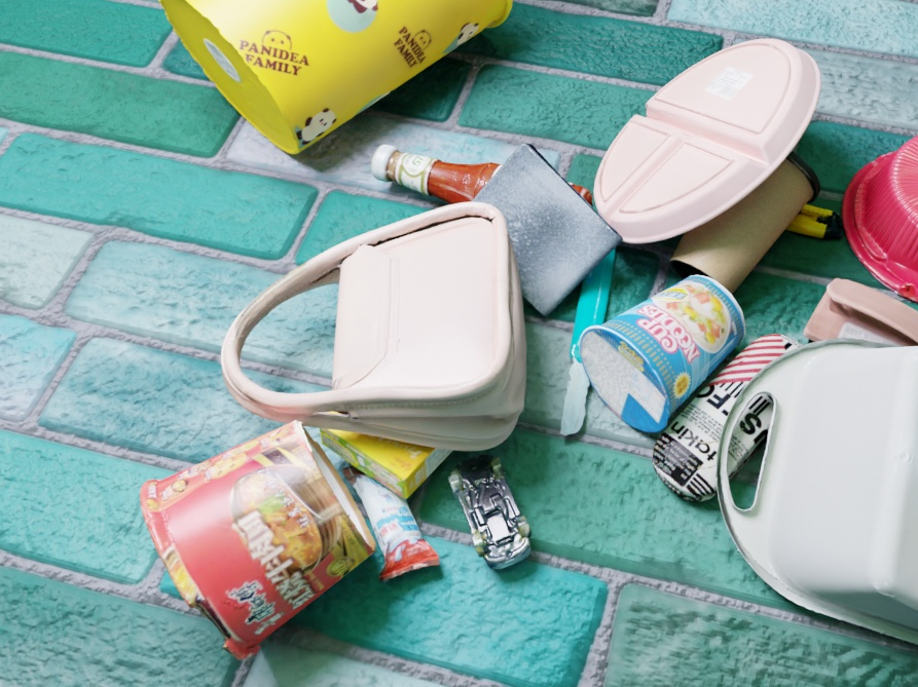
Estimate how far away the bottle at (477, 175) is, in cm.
85.8
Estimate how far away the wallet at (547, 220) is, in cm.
80.9
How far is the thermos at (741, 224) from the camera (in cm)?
81.4
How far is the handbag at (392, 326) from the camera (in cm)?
72.5
